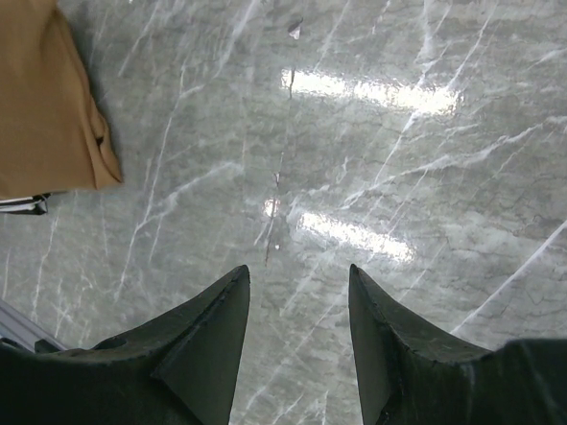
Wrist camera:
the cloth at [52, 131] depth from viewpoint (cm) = 34.7
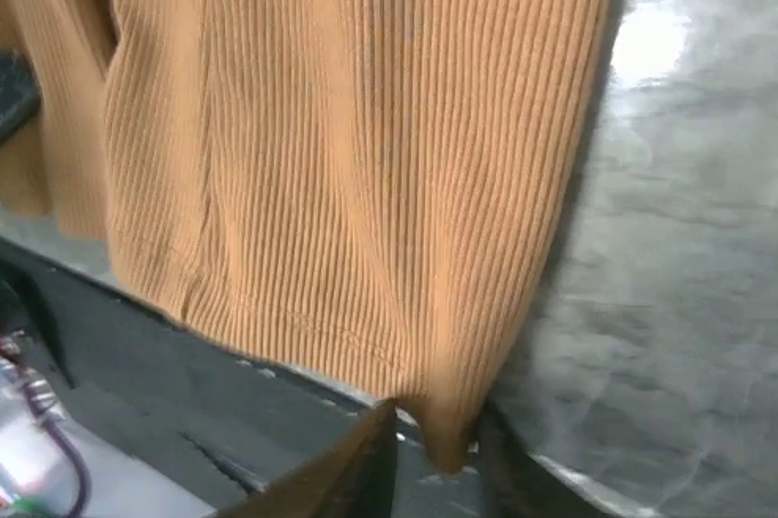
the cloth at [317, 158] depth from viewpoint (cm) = 12.8
